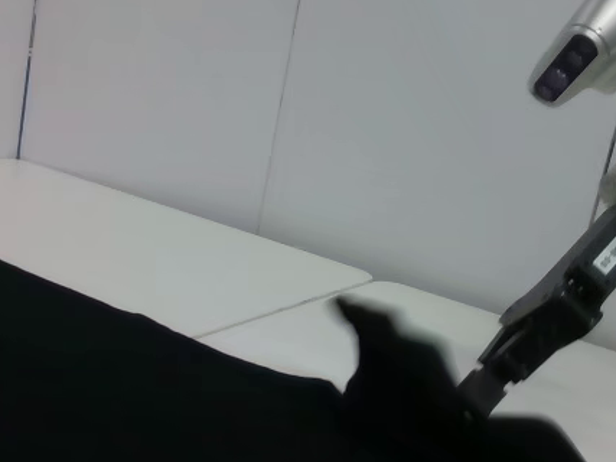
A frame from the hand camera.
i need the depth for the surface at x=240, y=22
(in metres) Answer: Estimated at 1.03 metres.
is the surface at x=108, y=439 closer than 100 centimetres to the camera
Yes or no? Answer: yes
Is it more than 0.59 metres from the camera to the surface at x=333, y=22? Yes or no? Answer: yes
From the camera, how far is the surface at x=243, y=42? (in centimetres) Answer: It's roughly 103 centimetres from the lens.
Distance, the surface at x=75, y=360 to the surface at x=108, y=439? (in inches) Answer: Straight line: 4 inches.
